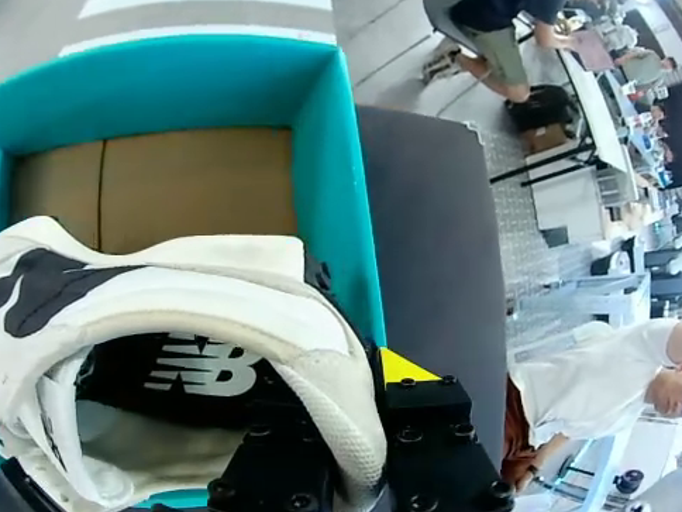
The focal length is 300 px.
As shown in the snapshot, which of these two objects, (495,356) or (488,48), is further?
(488,48)

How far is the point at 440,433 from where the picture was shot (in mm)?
67

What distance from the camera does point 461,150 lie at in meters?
0.409

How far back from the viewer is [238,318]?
0.220 ft

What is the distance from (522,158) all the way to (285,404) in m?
2.208

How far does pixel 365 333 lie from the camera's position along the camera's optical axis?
7.31 inches

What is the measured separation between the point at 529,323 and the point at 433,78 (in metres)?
1.583

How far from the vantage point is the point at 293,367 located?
0.219 feet

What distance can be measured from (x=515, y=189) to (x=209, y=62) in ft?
6.333

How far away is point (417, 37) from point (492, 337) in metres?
1.847

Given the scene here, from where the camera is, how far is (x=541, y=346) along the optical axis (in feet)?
2.661

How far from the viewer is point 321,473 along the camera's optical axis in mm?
56

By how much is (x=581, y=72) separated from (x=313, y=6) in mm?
1478

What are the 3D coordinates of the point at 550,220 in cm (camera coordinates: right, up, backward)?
(140.3, 22.3, -163.1)

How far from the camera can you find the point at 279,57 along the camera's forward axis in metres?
0.179

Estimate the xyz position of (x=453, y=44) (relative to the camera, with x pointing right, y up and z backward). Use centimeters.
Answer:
(57.5, 111.7, -119.5)

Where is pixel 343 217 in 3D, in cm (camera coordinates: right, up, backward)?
(0.1, 2.6, -20.0)

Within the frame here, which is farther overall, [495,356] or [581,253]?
[581,253]

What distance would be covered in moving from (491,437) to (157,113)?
2.145 feet

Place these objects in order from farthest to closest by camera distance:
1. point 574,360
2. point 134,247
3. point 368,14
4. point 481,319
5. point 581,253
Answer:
point 581,253 > point 368,14 > point 574,360 > point 481,319 > point 134,247

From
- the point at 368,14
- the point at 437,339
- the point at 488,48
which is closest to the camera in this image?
the point at 437,339

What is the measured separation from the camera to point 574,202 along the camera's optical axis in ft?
4.636

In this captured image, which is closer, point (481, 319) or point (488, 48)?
point (481, 319)
